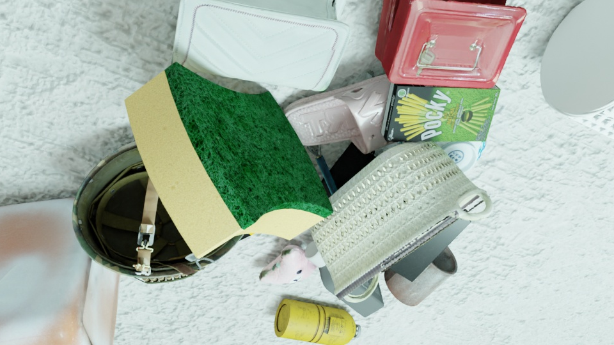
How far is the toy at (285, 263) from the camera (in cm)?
101.9
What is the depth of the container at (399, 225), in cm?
82.3
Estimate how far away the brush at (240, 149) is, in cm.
70.8
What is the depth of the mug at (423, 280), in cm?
106.8
